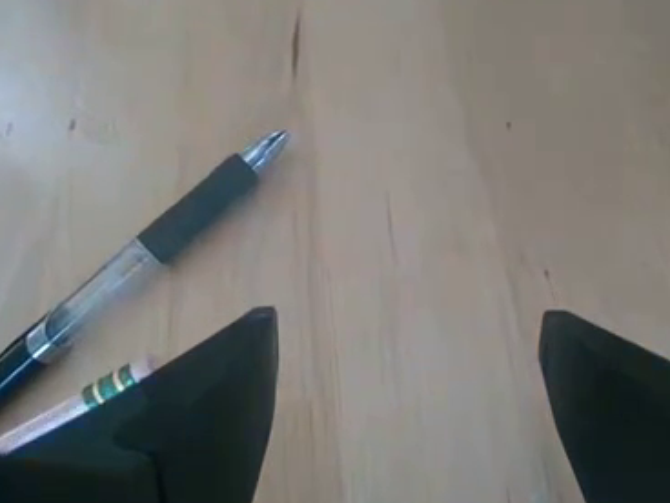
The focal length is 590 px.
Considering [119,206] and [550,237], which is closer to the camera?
[550,237]

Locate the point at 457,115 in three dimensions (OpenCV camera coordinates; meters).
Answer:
(0.036, -0.040, 0.170)

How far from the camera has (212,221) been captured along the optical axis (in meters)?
0.175

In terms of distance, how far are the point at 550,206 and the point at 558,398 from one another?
2.61 inches

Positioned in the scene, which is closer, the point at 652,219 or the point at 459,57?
the point at 652,219

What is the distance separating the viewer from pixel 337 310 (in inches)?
6.00

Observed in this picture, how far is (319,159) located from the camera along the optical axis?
0.579 ft

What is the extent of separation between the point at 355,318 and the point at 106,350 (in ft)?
0.238

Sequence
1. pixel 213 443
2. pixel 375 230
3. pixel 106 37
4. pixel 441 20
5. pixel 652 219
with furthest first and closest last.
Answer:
pixel 106 37 > pixel 441 20 > pixel 375 230 > pixel 652 219 > pixel 213 443

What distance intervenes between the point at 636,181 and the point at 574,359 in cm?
7.7

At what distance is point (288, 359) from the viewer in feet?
0.493

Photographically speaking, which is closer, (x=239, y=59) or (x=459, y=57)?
(x=459, y=57)

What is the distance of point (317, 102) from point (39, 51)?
134 mm

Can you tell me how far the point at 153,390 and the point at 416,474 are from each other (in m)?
0.077

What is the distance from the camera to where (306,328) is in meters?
0.153

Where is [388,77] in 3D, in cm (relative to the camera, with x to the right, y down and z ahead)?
(1.7, -5.5, 18.4)

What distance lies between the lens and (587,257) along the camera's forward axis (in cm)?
14.0

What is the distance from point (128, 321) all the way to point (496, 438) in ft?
0.345

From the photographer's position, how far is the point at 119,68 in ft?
0.733

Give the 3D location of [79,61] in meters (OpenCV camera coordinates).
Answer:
(-0.101, -0.075, 0.233)

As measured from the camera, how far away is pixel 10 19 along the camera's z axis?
0.856ft

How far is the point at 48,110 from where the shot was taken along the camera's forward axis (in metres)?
0.224

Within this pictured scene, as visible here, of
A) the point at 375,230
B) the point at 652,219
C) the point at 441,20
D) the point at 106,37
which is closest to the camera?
the point at 652,219
